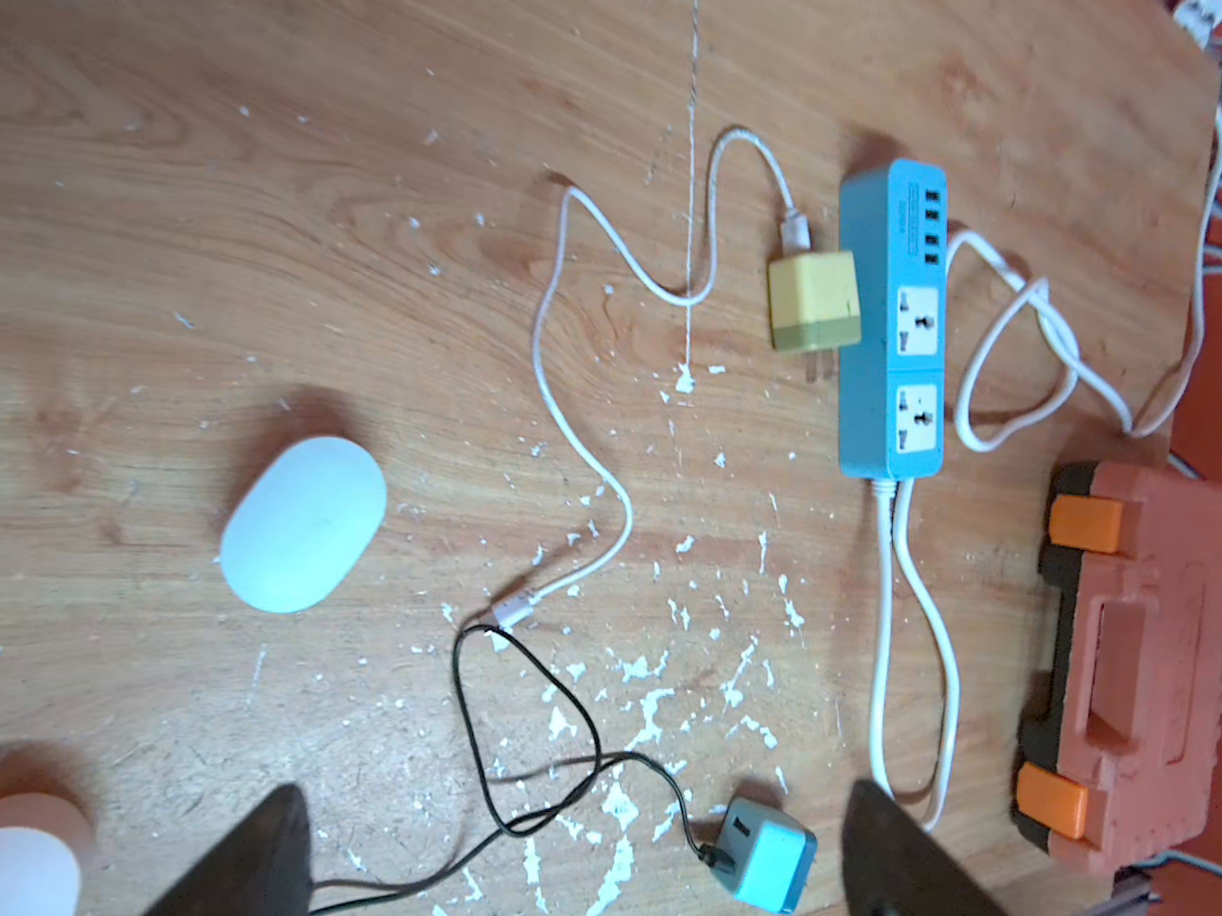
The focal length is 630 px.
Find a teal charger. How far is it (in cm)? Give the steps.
Location: (764, 852)
Endpoints: (718, 840), (807, 873)
Size in the image = √((807 - 718)² + (873 - 840)²) = 95 px
Physical size ≈ 4.9 cm
Depth = focal length × physical size / size in the image = 630 × 4.9 / 95 = 32.5 cm
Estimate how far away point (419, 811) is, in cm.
25.8
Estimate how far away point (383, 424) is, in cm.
24.2
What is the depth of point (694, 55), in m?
0.299
